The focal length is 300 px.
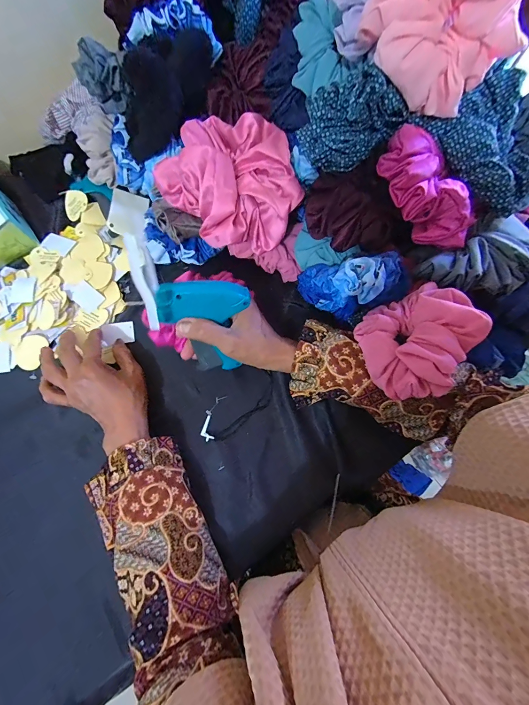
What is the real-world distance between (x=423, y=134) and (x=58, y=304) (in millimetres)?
477

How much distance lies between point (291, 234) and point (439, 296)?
21.8cm

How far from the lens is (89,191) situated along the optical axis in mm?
462

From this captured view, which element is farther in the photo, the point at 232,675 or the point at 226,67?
the point at 226,67

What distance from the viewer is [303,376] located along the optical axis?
0.344m

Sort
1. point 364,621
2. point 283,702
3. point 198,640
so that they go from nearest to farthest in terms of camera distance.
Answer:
point 283,702, point 364,621, point 198,640

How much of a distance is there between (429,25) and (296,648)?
0.493m

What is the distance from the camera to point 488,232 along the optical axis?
0.322 m

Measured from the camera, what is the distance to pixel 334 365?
1.092ft

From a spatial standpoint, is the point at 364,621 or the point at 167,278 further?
the point at 167,278

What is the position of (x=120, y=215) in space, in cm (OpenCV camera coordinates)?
(-20.7, -19.7, 43.1)

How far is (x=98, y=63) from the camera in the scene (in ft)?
1.300

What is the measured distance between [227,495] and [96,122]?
0.547m

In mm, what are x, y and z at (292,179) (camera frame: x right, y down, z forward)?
(32, -196, 341)

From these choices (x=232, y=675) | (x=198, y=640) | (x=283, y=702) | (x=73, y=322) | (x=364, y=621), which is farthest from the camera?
(x=73, y=322)

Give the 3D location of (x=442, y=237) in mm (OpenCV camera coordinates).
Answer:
(186, -120, 314)

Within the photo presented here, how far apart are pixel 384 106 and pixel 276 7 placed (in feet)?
1.025

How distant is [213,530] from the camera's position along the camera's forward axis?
34.2cm

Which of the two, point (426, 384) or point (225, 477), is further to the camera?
point (225, 477)

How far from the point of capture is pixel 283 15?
1.401 feet

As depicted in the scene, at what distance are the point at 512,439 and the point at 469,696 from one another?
178 mm

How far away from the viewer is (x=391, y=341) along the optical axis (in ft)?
1.021

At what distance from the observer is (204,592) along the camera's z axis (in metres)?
0.288
